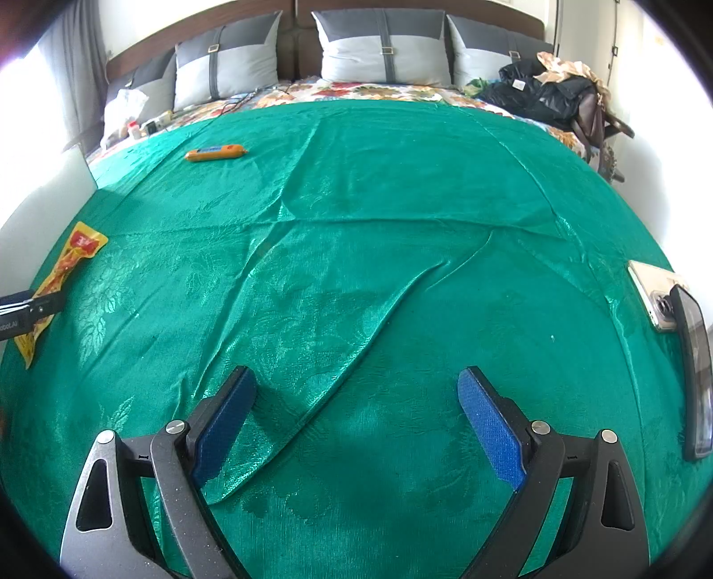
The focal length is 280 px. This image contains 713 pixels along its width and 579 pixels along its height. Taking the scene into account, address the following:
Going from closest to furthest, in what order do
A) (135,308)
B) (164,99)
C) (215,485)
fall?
(215,485), (135,308), (164,99)

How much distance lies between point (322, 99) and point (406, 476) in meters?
0.874

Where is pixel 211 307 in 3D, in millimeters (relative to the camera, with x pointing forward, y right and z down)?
(140, -79, 7)

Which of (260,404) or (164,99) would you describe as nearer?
(260,404)

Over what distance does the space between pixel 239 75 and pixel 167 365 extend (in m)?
1.280

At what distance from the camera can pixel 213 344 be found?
12.7 centimetres

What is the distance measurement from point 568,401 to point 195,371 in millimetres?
188

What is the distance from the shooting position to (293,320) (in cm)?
13.4

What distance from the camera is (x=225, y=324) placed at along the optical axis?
0.134 meters

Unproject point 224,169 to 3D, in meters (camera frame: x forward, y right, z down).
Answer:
(0.247, -0.136, -0.134)

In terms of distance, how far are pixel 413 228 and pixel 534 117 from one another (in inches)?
39.75

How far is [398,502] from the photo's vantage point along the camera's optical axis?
0.083 meters

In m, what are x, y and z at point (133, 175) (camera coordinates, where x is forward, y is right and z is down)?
(0.293, -0.340, -0.186)

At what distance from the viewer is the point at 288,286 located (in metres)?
0.148

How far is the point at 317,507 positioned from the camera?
8.2 centimetres

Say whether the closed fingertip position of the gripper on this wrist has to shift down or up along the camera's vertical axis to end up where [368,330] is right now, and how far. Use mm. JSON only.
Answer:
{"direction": "up", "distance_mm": 20}

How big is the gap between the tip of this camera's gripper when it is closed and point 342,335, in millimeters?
19

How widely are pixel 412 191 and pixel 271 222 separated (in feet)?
0.358

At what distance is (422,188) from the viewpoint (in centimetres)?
20.4

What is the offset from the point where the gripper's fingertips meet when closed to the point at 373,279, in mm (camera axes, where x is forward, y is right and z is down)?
(19, 10, -45)

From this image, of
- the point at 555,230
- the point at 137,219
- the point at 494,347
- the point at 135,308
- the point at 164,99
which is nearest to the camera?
the point at 494,347

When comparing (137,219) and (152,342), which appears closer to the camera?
(152,342)

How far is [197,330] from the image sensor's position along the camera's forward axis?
132 millimetres

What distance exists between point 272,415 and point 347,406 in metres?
0.032

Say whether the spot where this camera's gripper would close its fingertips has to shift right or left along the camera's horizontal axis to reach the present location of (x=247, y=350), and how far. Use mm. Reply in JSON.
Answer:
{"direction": "left", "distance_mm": 53}

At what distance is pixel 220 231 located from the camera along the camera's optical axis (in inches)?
7.14
